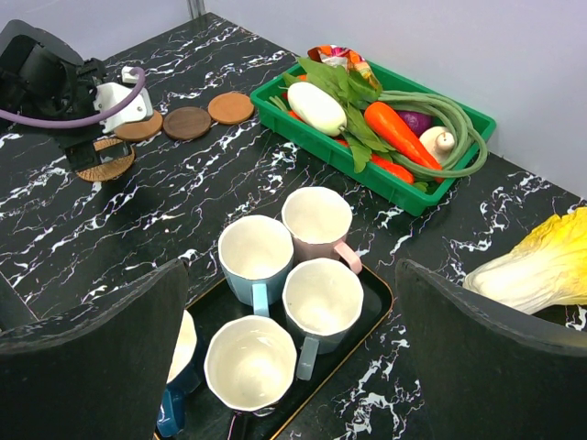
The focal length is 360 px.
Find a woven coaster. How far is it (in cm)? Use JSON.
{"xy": [103, 173], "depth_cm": 59.5}
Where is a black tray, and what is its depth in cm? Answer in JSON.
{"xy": [216, 307], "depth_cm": 46.7}
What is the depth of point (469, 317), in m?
0.087
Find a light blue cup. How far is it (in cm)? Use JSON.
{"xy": [255, 245], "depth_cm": 42.0}
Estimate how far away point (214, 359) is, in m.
0.328
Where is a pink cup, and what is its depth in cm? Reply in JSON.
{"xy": [316, 215], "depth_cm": 44.6}
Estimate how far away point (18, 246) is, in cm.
51.8
